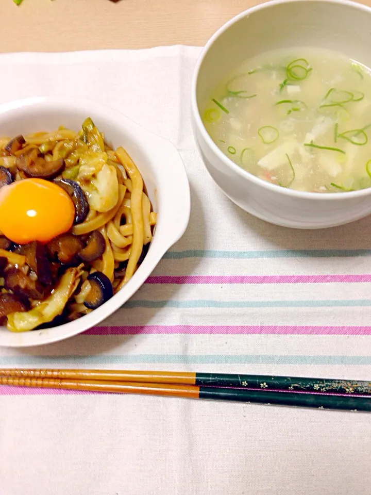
* **distant one of the point at (122, 86), the sliced eggplant seen at (39, 166):** point at (122, 86)
* **estimated depth of the sliced green onion seen at (324, 147) (inches):** 12.2
* **distance camera to the point at (268, 355) (inches):** 12.5
* **the diced tofu cube seen at (278, 155) camera range (inches):** 12.1
* **camera-to-point at (17, 282) distance (inches):** 11.8
* **the sliced green onion seen at (324, 147) ↔ the diced tofu cube seen at (278, 155) distance (inches):** 1.0
